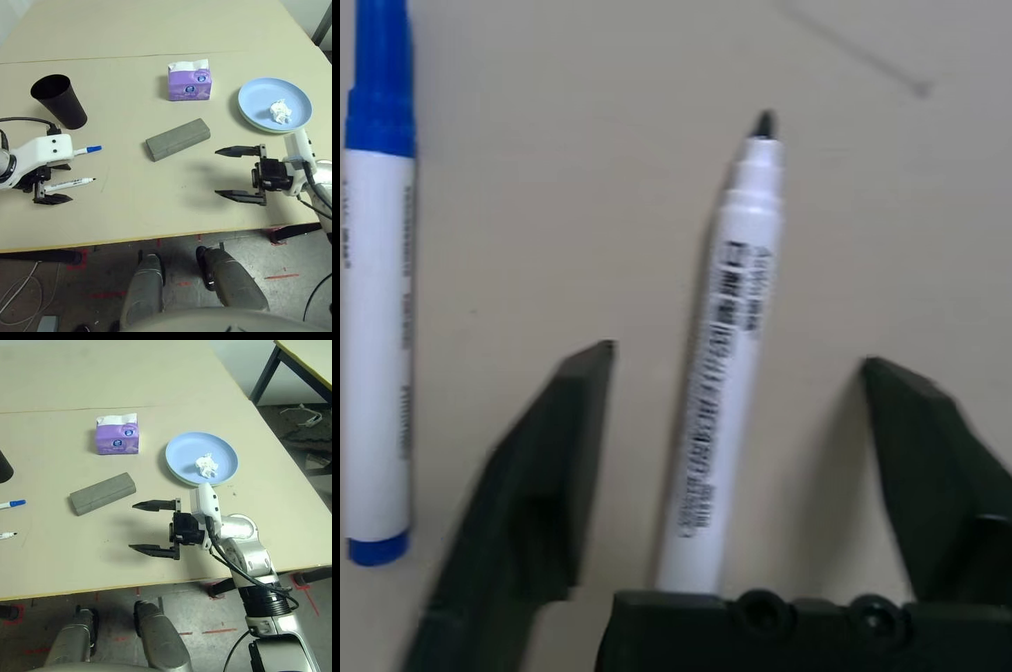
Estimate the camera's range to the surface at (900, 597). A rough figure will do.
Roughly 150 millimetres.
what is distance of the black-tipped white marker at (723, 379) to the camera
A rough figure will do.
Close to 137 millimetres.
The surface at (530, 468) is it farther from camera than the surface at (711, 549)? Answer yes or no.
No
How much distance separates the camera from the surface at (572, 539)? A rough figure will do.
Close to 85 millimetres.
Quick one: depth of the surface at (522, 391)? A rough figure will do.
I'd estimate 148 millimetres.
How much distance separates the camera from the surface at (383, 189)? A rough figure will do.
It's roughly 130 millimetres from the lens.
